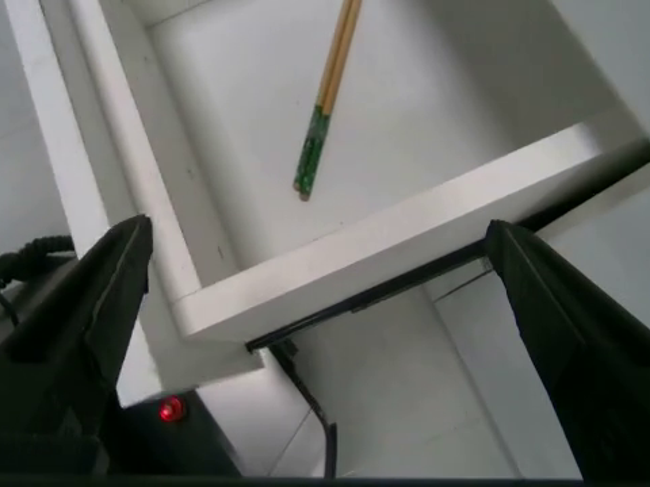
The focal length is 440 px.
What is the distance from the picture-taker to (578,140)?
0.23m

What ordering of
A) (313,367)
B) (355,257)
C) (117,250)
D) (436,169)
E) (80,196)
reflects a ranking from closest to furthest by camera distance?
(117,250) < (80,196) < (355,257) < (436,169) < (313,367)

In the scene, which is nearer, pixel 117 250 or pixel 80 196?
pixel 117 250

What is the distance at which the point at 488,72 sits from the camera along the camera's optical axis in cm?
39.0

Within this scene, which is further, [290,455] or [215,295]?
[290,455]

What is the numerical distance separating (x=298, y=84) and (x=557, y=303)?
0.35m

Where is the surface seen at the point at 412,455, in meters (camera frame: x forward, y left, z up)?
(0.644, -0.122, -0.301)

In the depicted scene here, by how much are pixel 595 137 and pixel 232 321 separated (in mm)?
202

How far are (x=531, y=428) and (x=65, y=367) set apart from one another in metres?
0.45

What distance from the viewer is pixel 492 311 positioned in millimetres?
403

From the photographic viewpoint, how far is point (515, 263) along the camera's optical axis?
0.372ft

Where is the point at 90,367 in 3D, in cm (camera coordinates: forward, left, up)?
(8.7, 4.8, -2.5)

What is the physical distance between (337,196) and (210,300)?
17.5cm

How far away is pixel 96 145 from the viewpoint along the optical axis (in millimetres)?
205

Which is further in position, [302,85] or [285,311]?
[302,85]

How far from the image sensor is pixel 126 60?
0.26 m

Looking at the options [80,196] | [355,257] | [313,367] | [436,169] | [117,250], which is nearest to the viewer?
[117,250]

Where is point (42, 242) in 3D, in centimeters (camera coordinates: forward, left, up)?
(55.0, 37.0, 0.1)

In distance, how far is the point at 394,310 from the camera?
0.68 m

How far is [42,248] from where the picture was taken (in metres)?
0.55

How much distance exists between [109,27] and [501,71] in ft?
0.99

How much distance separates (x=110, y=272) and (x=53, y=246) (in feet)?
1.81

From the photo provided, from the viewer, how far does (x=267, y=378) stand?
0.48 m
